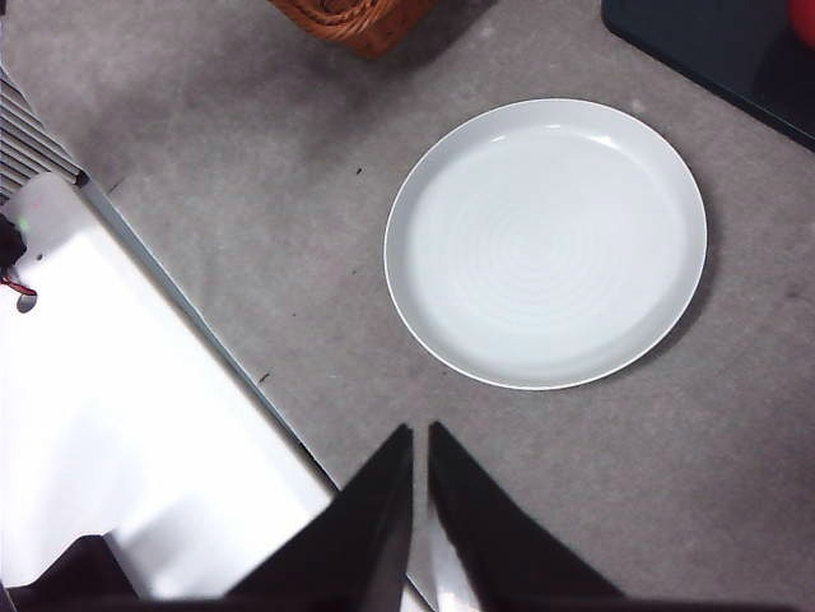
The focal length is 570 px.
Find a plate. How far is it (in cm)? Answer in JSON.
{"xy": [433, 167], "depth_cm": 37.9}
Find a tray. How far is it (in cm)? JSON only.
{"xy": [713, 51], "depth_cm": 35.8}
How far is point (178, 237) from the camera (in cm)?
43.4
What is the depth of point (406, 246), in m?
0.37
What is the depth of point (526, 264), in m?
0.35
